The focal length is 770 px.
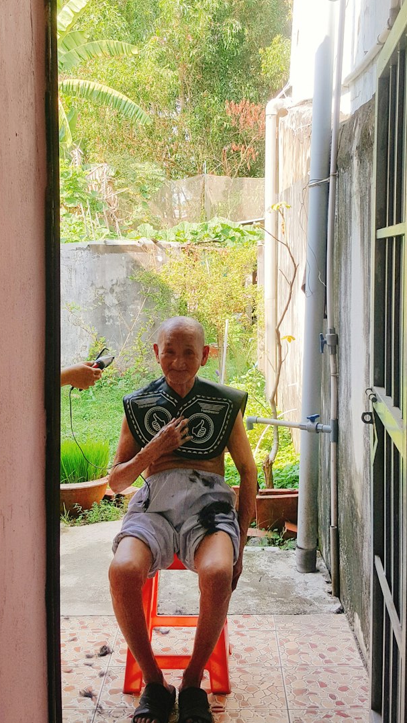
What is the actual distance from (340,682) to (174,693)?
0.63 m

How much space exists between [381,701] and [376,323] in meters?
1.21

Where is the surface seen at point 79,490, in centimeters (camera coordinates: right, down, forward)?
(-78, 80, 499)

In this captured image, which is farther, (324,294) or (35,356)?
(324,294)

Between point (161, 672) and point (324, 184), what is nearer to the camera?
point (161, 672)

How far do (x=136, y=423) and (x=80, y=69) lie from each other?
9.75m

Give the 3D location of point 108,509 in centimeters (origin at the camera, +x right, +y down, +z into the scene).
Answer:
(-60, 93, 506)

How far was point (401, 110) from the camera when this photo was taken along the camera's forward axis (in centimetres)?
213

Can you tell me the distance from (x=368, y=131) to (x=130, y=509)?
171 cm

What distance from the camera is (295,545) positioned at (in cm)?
441

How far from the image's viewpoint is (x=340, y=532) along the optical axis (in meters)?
3.69

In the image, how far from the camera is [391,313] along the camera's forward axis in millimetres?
2338

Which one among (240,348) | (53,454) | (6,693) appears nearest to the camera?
(6,693)

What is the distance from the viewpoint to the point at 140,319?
8.15 m

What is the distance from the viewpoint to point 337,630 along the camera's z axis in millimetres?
3443

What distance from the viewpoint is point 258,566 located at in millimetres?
4151

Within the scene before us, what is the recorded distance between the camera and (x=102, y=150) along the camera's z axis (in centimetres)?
1166

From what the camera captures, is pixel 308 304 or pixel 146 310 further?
pixel 146 310

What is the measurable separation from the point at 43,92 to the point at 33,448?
84cm

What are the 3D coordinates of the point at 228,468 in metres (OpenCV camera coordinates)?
(0.19, 0.77, 5.69)

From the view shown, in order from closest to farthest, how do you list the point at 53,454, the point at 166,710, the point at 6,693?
1. the point at 6,693
2. the point at 53,454
3. the point at 166,710

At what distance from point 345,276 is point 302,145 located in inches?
95.0

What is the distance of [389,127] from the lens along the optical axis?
2.31m
